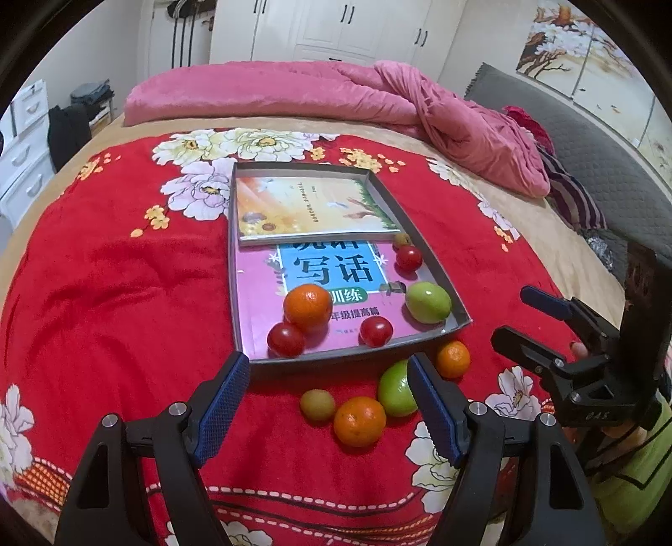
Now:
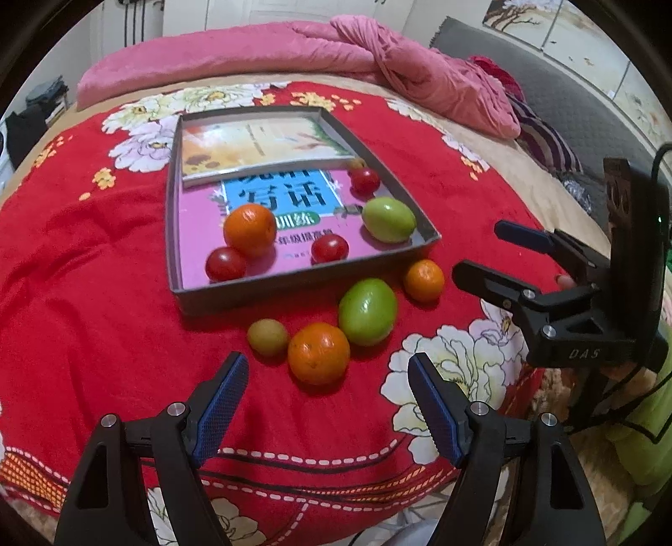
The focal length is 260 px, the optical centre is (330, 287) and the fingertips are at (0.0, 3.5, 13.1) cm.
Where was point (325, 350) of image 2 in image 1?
[367, 421]
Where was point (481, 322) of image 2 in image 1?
[496, 396]
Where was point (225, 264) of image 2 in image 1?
[287, 339]
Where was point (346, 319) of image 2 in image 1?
[384, 393]
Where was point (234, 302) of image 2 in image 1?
[291, 371]
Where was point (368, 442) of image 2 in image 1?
[390, 493]
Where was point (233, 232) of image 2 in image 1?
[295, 311]
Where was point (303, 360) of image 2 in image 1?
[348, 428]
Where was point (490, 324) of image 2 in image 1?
[504, 398]
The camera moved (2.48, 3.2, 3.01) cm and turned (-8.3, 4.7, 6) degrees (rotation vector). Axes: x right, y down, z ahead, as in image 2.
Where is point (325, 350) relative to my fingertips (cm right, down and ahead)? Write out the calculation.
Match in image 1: (367, 421)
Lens distortion: too large to triangulate
Estimated depth ~ 15.7 cm
Right of the camera = (x - centre x) * depth / focal length = (325 - 330) * 15.7 / 260 = -0.3 cm
Down from the camera = (y - centre y) * depth / focal length = (350 - 287) * 15.7 / 260 = 3.8 cm
From the fingertips = (right, down, depth) - fingertips = (-0.3, 3.8, 15.7) - (0.0, 3.5, 13.1) = (-0.3, 0.3, 2.6) cm
Between the fingers? no
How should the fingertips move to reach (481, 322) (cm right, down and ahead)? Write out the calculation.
Match in image 1: (496, 396)
Lens distortion: too large to triangulate
Estimated depth ~ 21.9 cm
Right of the camera ~ 14.5 cm
Down from the camera ~ 3.3 cm
From the fingertips = (right, down, depth) - fingertips = (14.5, 3.3, 21.9) - (0.0, 3.5, 13.1) = (14.5, -0.2, 8.8) cm
Between the fingers? no
